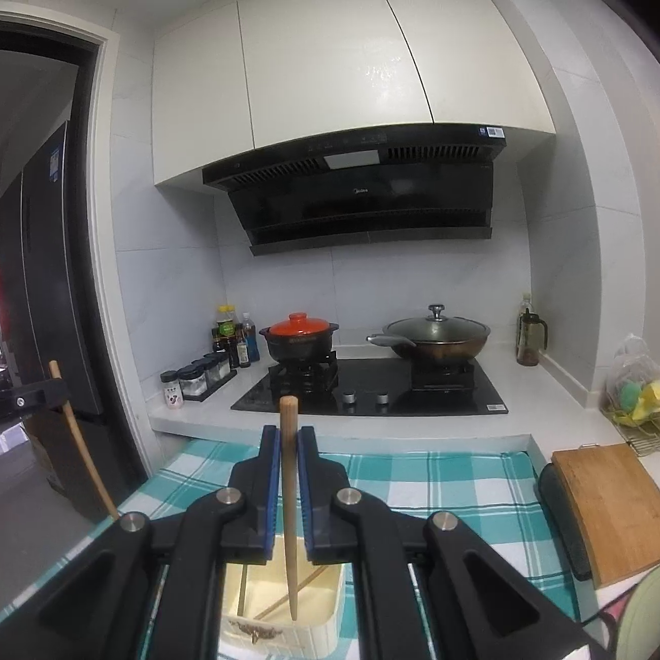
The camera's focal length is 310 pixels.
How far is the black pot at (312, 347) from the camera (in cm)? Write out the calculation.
Real size ~ 19.5 cm
Edge pixels: (267, 346), (331, 342)
Size in pixels = sqrt((331 - 267)**2 + (346 - 342)**2) = 64 px
Depth = focal length * real size / size in pixels = 310 * 19.5 / 64 = 94.5 cm
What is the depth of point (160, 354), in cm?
92.5
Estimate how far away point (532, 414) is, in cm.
56.2
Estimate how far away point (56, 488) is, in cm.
153.9
